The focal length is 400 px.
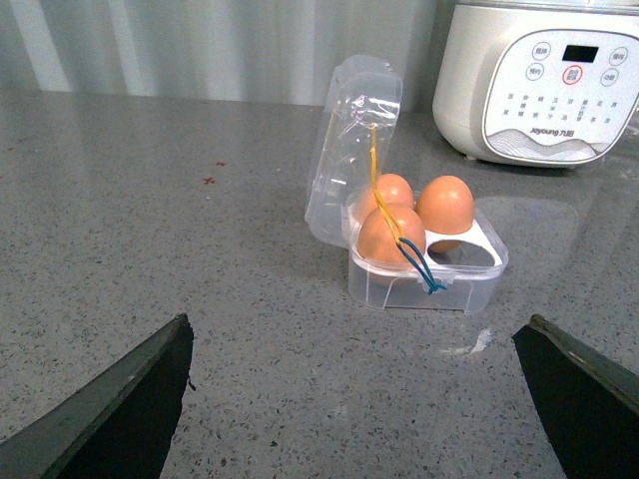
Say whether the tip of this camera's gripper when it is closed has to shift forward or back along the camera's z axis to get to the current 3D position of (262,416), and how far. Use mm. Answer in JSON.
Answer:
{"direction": "forward", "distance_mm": 84}

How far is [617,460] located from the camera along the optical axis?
7.3 cm

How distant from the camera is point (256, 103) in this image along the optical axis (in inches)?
27.67

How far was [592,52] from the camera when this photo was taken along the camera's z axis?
1.261 ft

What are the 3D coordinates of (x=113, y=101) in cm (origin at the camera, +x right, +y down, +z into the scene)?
(-35.0, -24.6, 67.2)

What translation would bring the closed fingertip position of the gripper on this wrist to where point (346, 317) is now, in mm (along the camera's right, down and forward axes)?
(8, 23, 144)

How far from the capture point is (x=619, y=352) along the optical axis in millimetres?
232

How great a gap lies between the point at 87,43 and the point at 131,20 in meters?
0.090

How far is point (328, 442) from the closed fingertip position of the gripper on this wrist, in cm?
10.0

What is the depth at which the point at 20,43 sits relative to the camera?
2.190ft

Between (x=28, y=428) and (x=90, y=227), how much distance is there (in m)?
0.297

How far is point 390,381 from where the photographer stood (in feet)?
0.676

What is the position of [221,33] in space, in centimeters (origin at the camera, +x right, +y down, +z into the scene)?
(-16.0, -34.8, 64.9)

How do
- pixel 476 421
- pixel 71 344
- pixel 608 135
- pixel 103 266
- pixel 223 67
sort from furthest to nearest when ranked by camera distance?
1. pixel 223 67
2. pixel 608 135
3. pixel 103 266
4. pixel 71 344
5. pixel 476 421

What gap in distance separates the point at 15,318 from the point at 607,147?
21.76 inches

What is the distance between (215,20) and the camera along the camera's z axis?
0.639 metres

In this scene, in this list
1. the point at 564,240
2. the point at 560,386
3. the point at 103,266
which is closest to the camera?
the point at 560,386

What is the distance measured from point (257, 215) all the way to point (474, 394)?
225 millimetres

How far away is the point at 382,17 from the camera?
24.66 inches

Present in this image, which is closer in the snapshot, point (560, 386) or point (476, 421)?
point (560, 386)

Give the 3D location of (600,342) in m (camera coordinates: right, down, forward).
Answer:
(0.170, 0.059, 0.238)

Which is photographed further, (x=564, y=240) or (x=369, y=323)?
(x=564, y=240)

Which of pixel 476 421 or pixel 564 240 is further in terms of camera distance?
pixel 564 240

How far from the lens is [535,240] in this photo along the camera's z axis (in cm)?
34.0

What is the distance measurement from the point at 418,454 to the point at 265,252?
0.573ft

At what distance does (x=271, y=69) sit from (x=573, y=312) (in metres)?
0.594

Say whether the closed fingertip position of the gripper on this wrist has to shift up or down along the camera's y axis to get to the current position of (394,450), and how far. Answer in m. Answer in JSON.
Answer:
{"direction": "down", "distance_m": 0.069}
